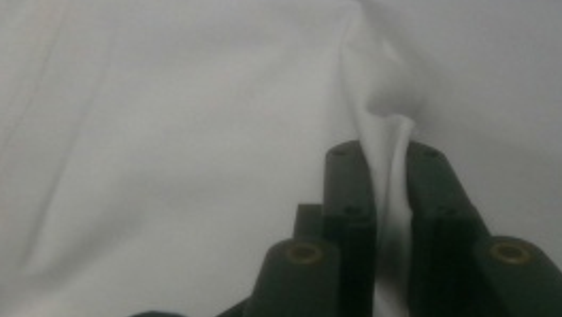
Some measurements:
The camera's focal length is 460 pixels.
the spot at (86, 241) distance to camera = 0.14 m
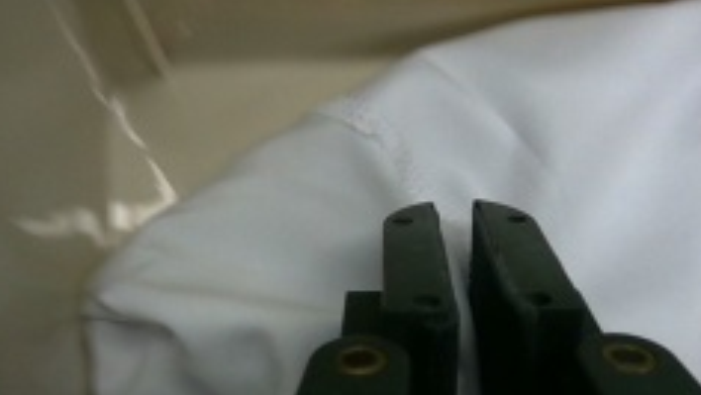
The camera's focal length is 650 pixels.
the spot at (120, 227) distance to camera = 0.10 m
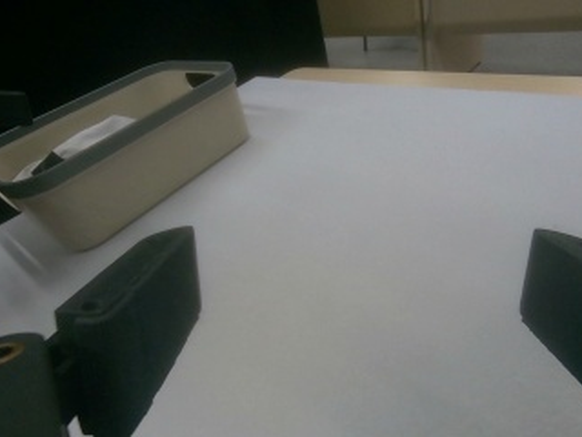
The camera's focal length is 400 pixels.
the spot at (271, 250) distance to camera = 0.33 m
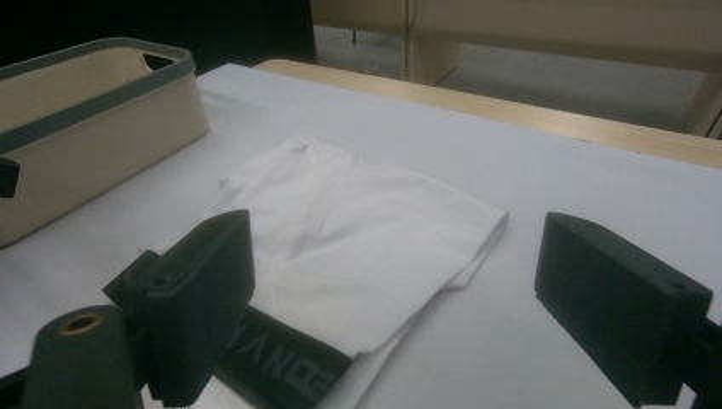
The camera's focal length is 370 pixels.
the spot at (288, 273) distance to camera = 0.27 m
